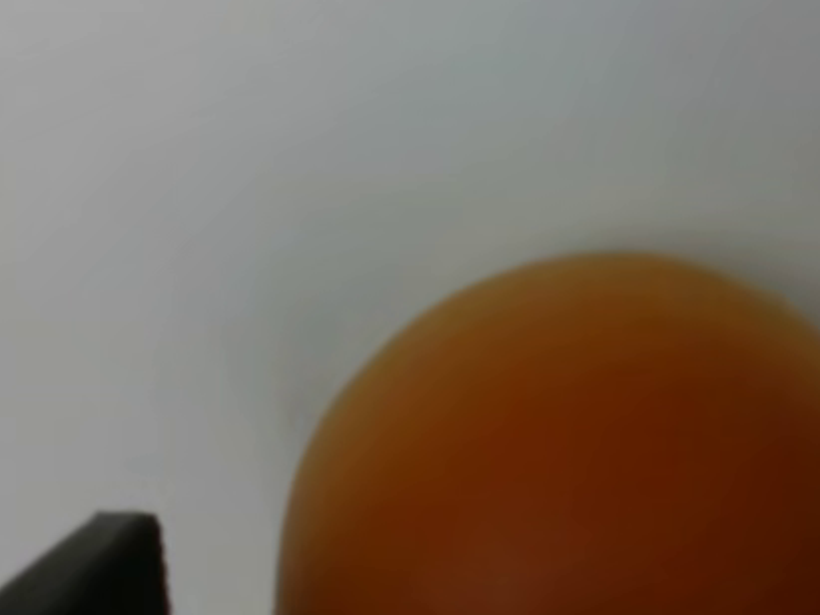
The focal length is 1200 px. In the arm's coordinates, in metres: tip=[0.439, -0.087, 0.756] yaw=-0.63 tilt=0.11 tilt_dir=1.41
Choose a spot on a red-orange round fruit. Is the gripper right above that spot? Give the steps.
Red-orange round fruit: pixel (615, 500)
Spot straight below the gripper: (570, 575)
Offset right in the image ~ 0.004 m
Offset up in the image ~ 0.017 m
Image right, in the arm's axes = (cos(yaw), sin(yaw)) = (cos(-0.63), sin(-0.63)) = (0.808, -0.589)
Image up, in the arm's axes = (-sin(yaw), cos(yaw)) = (0.589, 0.808)
Move = offset right * image right + offset up * image up = 0.004 * (0.808, -0.589) + 0.017 * (0.589, 0.808) = (0.013, 0.011) m
Target = tip + move = (0.439, -0.087) + (0.013, 0.011) = (0.452, -0.076) m
Distance to move = sqrt(0.013**2 + 0.011**2) = 0.017 m
Lined up (within 0.02 m)? 0.017 < 0.02, so yes
